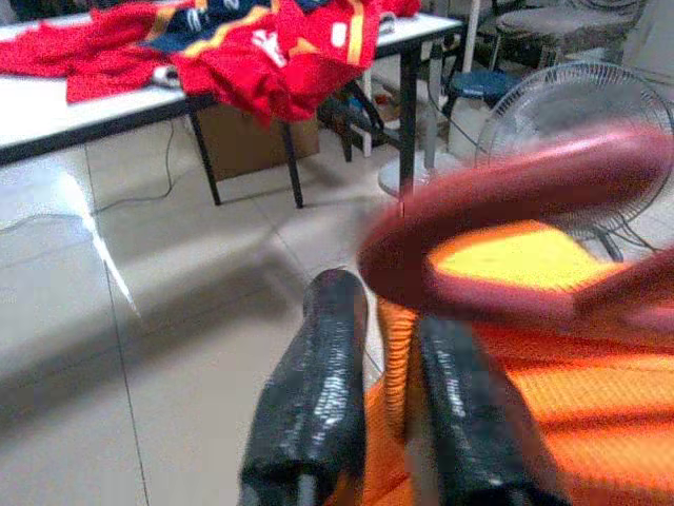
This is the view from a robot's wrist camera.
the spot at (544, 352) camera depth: 8 centimeters
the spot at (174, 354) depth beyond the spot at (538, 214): 95 centimeters
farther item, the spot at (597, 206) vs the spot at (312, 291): The spot at (312, 291)
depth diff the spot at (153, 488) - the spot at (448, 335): 73 centimeters
